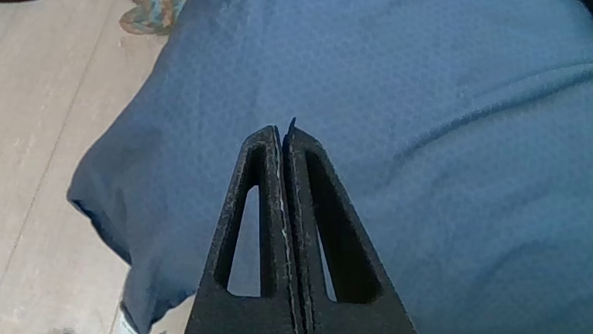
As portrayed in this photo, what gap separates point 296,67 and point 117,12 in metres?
1.163

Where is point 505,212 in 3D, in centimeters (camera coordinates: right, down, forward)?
(13.8, 3.0, 35.3)

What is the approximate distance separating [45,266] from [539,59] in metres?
1.021

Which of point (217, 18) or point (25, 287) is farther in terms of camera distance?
point (25, 287)

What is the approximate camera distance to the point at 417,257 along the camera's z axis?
369 mm

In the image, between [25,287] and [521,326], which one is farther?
[25,287]

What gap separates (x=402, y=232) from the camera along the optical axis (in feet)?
1.148

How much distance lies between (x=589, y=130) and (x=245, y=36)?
25.5cm

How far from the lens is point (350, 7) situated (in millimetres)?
394

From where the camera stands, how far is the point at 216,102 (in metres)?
0.367

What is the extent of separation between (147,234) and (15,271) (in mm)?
802

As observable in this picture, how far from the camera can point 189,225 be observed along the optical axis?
37.7 centimetres

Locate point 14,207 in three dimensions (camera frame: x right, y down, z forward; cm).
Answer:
(-65.1, 9.4, 109.0)

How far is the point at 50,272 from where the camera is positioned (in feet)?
3.416

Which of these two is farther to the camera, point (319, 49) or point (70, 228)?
point (70, 228)

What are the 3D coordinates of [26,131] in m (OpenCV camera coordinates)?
(-0.669, -0.088, 1.174)

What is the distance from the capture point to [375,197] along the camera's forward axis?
0.351 m

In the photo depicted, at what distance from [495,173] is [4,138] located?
117.0 cm

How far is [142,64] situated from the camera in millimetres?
1293

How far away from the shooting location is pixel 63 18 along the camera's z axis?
132.6 centimetres

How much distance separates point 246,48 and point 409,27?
12.4 cm
